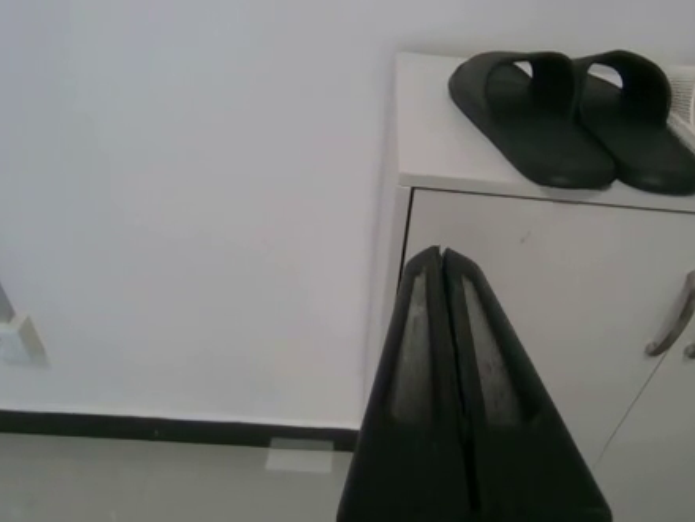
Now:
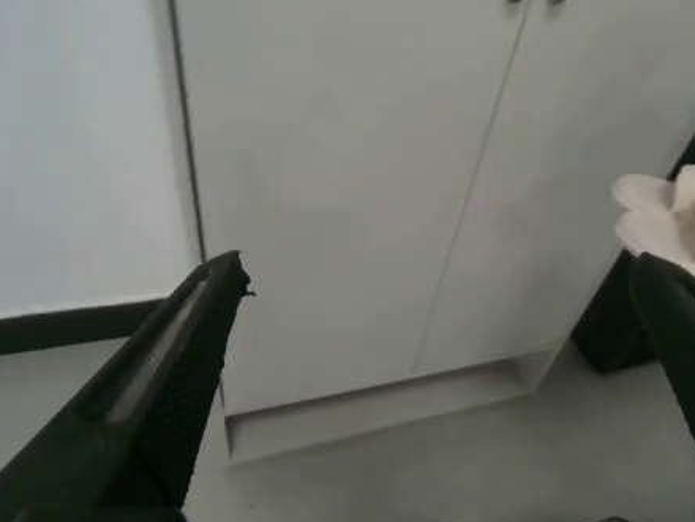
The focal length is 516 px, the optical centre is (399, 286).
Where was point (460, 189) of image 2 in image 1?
[594, 460]
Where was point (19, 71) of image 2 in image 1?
[295, 274]
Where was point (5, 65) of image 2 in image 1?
[288, 270]
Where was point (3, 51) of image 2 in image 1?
[290, 262]
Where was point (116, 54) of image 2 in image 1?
[358, 270]
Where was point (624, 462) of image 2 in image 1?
out of view
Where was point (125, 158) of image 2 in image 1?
[343, 331]
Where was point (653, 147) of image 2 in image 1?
out of view
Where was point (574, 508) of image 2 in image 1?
out of view
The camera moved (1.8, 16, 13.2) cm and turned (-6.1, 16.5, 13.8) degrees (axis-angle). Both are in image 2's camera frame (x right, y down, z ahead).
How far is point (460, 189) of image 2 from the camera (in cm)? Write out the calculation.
In image 1: (594, 460)
Lens distortion: small
Without the rotation = (594, 460) rotated by (6.1, -16.5, -13.8) degrees = (461, 362)
Shift in y = 362 - 189 = 173 px
Pixels from centre = 362 - 286 = 76 px
Depth = (focal length * move down - pixels from centre * move ahead) / shift = (516 * 16 - 76 * 13.2) / 173 = (8256 - 1003.2) / 173 = 7252.8 / 173 = 41.9 cm
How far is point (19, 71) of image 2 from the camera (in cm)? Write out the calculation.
In image 1: (295, 274)
Lens distortion: small
Without the rotation = (295, 274) rotated by (6.1, -16.5, -13.8) degrees = (119, 262)
Shift in y = 262 - 71 = 191 px
Pixels from centre = 262 - 286 = -24 px
Depth = (focal length * move down - pixels from centre * move ahead) / shift = (516 * 16 - (-24) * 13.2) / 191 = (8256 - (-316.8)) / 191 = 8572.8 / 191 = 44.9 cm
